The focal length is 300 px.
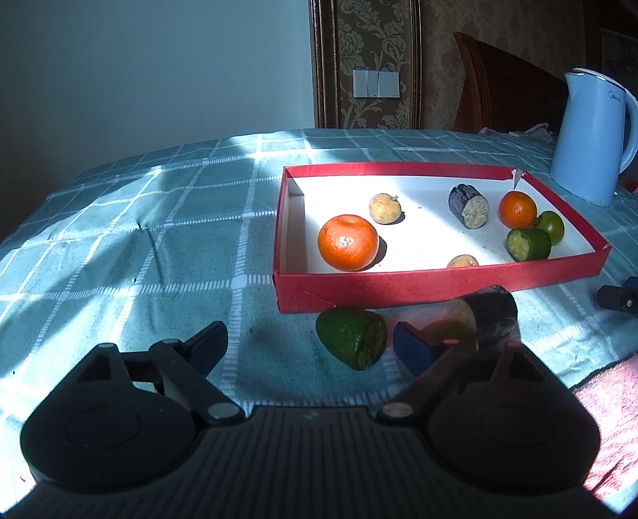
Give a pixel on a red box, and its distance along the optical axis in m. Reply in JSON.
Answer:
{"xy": [399, 286], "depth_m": 0.173}

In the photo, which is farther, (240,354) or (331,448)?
(240,354)

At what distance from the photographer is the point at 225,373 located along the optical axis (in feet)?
0.497

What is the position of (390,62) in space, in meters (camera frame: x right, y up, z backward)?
(0.254, 0.605, -0.785)

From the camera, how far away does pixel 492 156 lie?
48.6 cm

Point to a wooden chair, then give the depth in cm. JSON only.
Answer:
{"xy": [503, 88], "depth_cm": 92.8}

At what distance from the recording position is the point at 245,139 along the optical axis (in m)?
0.572

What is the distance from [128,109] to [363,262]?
32.17 inches

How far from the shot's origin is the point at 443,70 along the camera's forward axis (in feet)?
3.000

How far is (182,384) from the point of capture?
0.070 m

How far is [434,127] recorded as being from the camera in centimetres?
103.2

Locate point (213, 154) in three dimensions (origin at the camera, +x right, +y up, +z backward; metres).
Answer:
(-0.179, 0.181, -0.507)

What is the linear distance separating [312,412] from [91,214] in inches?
16.84

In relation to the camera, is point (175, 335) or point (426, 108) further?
point (426, 108)

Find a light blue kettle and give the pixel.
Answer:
(592, 136)

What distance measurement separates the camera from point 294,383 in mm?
147

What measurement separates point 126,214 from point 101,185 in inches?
7.98

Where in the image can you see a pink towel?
(610,415)

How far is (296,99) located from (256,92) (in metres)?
0.118

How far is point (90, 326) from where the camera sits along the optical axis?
175mm

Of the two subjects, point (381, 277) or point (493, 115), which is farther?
point (493, 115)
